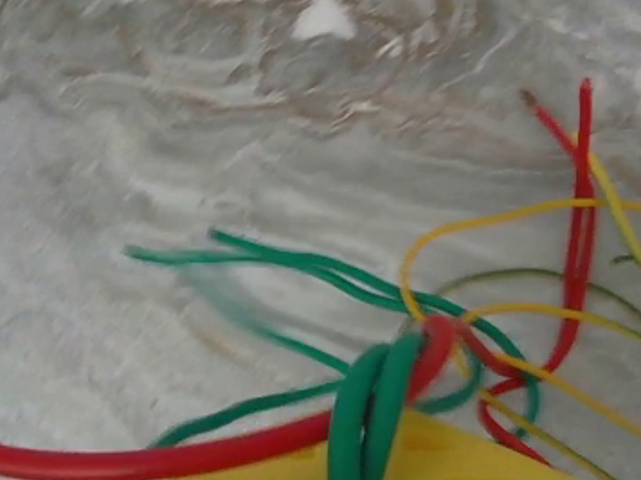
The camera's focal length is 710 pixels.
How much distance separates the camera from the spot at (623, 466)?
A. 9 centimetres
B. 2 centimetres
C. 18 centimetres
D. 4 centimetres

C

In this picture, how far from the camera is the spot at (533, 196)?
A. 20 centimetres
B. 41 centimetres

A

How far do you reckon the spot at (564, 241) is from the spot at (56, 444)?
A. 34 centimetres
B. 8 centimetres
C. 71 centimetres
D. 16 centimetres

D

